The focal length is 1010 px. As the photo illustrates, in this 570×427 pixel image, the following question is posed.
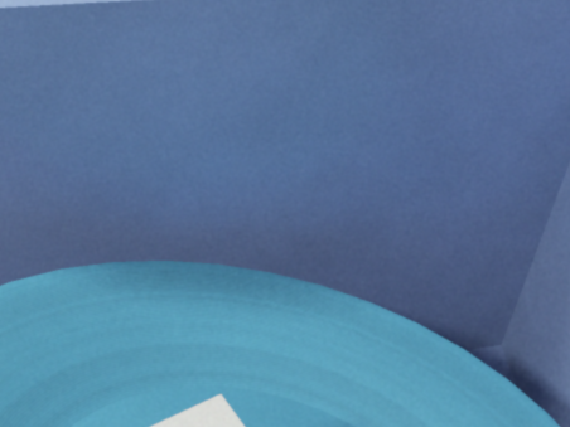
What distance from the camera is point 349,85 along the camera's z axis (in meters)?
0.343

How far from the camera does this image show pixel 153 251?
38.8cm

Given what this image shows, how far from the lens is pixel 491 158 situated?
38.4cm

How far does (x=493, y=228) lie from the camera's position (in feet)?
1.370

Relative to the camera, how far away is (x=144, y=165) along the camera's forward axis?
1.160 feet
